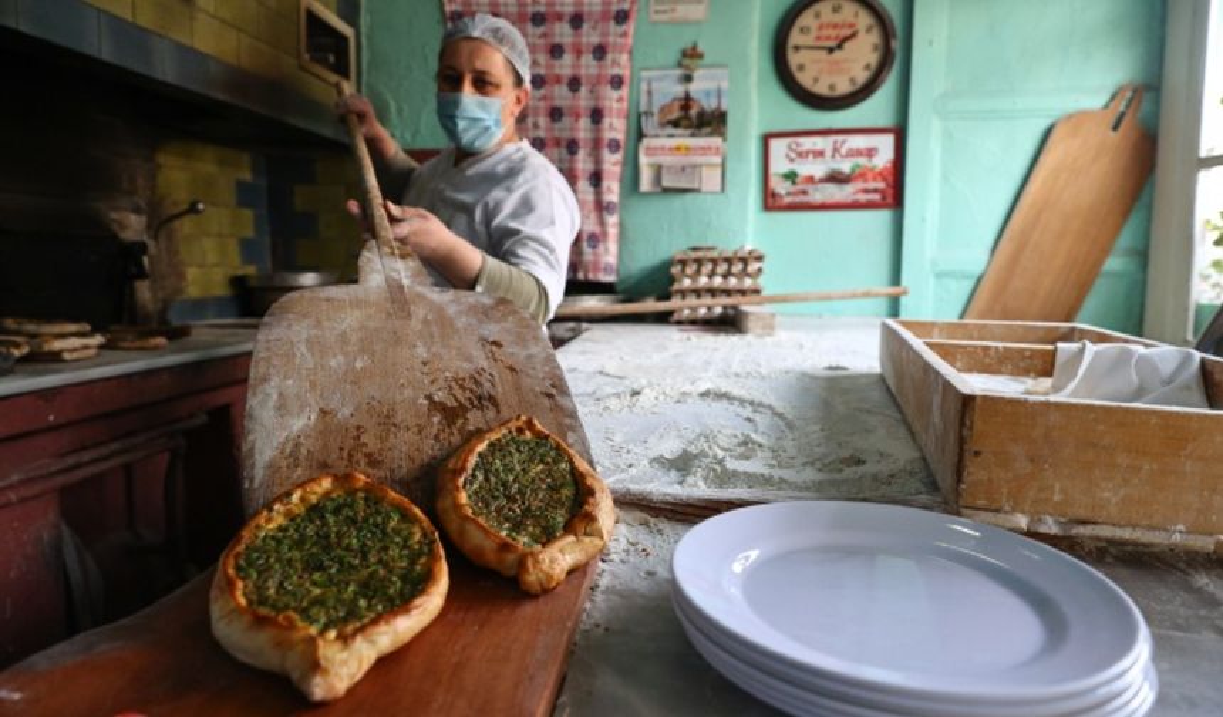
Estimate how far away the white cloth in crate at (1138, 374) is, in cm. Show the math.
Endpoints: (1053, 367), (1203, 378)
Physical size ≈ 29.9 cm
Size in pixels = √((1203 − 1053)² + (378 − 367)²) = 150 px
Focal length ≈ 690 px
Distance = focal length × physical size ÷ size in pixels = 690 × 29.9 ÷ 150 = 137.5 cm
